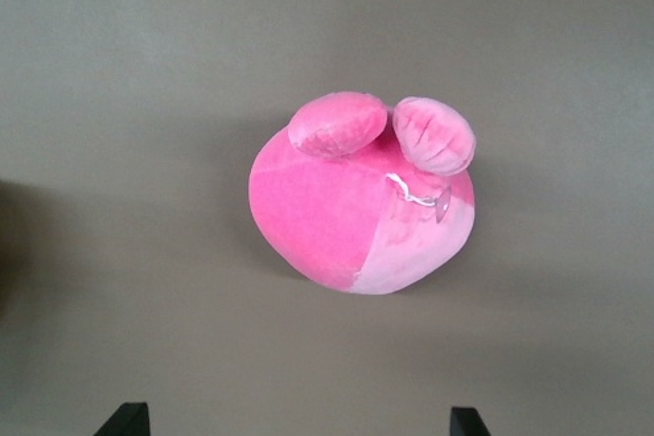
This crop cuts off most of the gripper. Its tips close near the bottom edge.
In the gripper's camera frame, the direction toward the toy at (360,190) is up.
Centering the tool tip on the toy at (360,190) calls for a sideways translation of 27 mm to the right.
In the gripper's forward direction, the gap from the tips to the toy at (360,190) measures 191 mm.
